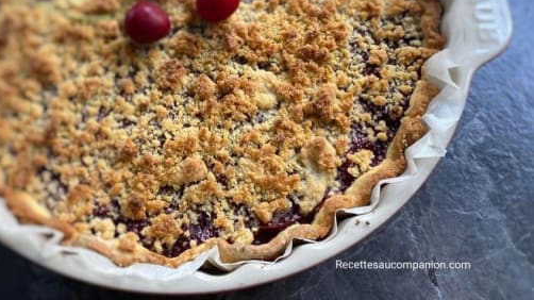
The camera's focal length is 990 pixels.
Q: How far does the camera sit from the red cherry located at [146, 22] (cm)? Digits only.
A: 48.7
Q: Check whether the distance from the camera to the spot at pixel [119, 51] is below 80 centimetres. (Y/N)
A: Y
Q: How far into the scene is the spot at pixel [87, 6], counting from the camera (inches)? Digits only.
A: 20.7
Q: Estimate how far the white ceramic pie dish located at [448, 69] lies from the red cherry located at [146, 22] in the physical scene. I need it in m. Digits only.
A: 0.146
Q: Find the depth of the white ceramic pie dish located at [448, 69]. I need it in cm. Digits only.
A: 45.3
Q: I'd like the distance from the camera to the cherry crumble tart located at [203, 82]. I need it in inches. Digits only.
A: 18.9
